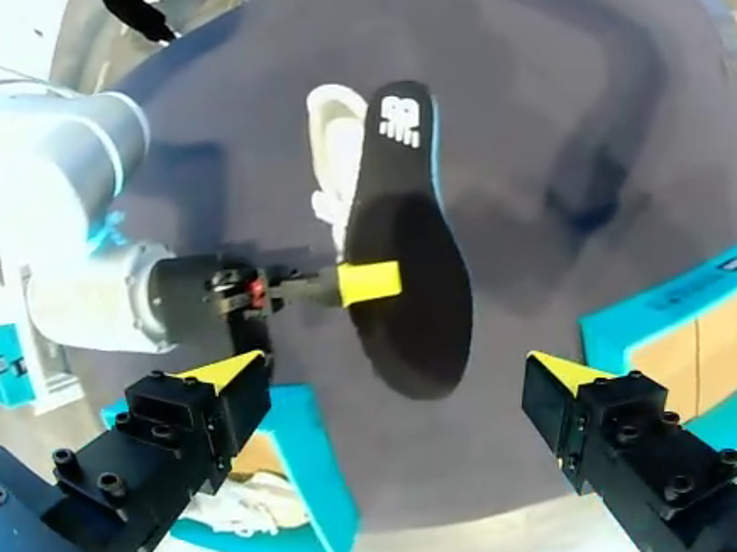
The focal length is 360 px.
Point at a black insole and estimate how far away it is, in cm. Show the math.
Location: (417, 332)
Edge pixels: (347, 244), (453, 238)
Apparent size = sqrt((453 - 347)**2 + (244 - 238)**2) = 106 px
True size ~ 7.2 cm
Depth = focal length * true size / apparent size = 360 * 7.2 / 106 = 24.5 cm
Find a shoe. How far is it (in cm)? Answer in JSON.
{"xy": [338, 109], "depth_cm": 39.6}
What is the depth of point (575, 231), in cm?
44.9
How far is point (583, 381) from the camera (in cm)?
7.5
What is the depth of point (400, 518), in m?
0.464
